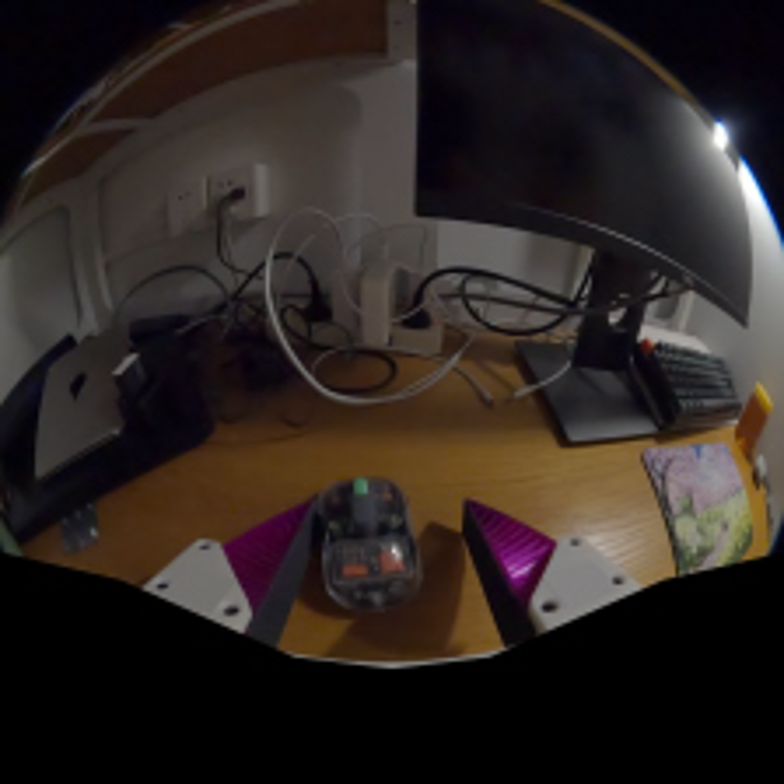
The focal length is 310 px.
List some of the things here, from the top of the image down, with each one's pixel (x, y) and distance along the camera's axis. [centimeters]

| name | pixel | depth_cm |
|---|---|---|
| white wall socket | [253, 180] | 31.4 |
| white wall socket | [187, 201] | 31.3 |
| white cable | [470, 379] | 34.0 |

